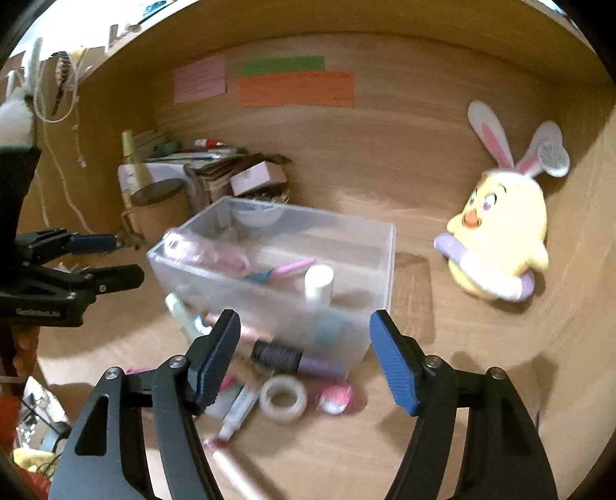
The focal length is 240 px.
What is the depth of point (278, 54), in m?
0.289
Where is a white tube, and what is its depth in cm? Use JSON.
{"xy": [318, 286], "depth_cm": 23.3}
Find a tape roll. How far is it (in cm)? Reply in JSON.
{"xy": [283, 397], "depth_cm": 18.5}
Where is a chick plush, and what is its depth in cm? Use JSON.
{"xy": [504, 238], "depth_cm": 19.7}
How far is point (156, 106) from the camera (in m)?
0.403
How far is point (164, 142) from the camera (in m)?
0.434
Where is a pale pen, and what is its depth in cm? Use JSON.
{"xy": [241, 413], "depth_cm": 16.0}
